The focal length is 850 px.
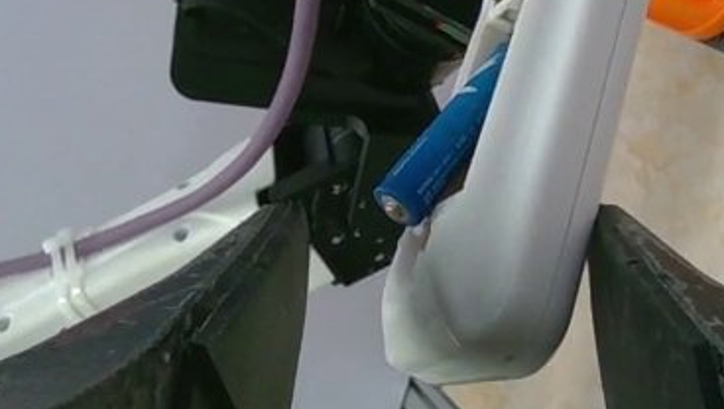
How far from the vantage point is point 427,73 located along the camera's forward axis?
1.091 ft

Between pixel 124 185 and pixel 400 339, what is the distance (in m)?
0.654

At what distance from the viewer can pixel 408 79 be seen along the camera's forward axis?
0.338m

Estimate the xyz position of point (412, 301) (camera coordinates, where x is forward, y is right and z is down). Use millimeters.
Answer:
(150, 9, 16)

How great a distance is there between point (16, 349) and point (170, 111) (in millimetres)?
419

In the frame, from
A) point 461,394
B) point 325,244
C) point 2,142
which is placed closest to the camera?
point 325,244

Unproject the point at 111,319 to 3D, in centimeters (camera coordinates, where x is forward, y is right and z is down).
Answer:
(10.1, -2.7, 1.2)

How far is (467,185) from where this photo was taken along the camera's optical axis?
5.73 inches

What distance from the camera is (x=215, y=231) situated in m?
0.367

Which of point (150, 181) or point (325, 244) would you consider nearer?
point (325, 244)

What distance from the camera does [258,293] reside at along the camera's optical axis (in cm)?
11.9

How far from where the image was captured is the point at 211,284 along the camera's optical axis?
0.108 metres

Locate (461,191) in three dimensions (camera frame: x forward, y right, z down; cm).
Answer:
(14.7, 1.7, -0.2)

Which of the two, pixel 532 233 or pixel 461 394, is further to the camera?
pixel 461 394

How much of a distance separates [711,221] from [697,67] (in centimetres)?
11.5

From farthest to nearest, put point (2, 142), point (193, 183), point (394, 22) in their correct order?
point (2, 142), point (193, 183), point (394, 22)

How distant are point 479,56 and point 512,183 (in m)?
0.047

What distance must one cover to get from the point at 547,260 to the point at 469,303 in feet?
0.046

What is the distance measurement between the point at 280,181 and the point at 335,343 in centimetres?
53.3

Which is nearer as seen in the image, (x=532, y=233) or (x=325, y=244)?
(x=532, y=233)

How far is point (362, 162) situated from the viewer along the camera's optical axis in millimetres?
334

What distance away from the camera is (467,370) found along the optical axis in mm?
140

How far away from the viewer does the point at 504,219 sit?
0.134m
